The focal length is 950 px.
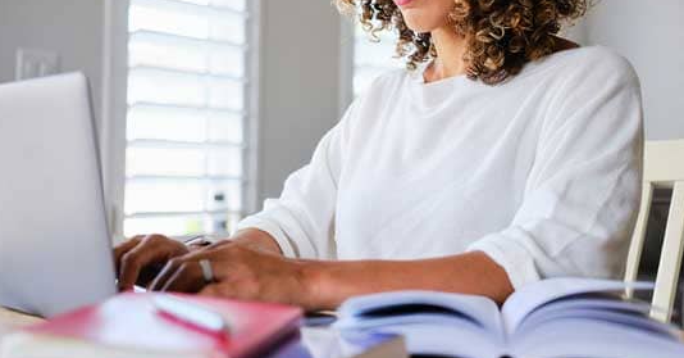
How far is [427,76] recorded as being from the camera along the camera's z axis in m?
1.53

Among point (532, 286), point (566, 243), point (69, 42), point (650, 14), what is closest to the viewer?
point (532, 286)

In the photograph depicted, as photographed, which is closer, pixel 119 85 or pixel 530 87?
pixel 530 87

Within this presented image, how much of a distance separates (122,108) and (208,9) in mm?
464

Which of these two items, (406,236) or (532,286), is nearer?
(532,286)

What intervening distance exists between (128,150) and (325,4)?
1160 millimetres

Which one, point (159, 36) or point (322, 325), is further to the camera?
point (159, 36)

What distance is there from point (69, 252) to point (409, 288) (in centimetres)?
32

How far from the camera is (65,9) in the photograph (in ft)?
8.71

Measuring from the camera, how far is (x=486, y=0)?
135 centimetres

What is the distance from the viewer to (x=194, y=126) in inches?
121

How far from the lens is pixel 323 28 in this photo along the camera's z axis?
3.65 metres

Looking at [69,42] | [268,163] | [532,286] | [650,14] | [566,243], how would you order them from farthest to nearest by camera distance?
[650,14] > [268,163] > [69,42] > [566,243] > [532,286]

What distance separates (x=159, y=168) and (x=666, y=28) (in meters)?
3.24

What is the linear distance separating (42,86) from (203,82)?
2320 mm

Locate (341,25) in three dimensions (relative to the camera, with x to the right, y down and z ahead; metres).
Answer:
(0.00, -0.61, 3.74)

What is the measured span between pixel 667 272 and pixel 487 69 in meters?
0.38

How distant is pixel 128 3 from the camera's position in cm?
282

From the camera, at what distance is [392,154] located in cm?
142

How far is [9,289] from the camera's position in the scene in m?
0.95

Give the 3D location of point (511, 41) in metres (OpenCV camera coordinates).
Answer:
(0.24, -0.19, 1.35)

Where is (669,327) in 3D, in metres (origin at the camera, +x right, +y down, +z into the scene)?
(0.25, 0.11, 0.75)

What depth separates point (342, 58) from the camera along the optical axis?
3766mm
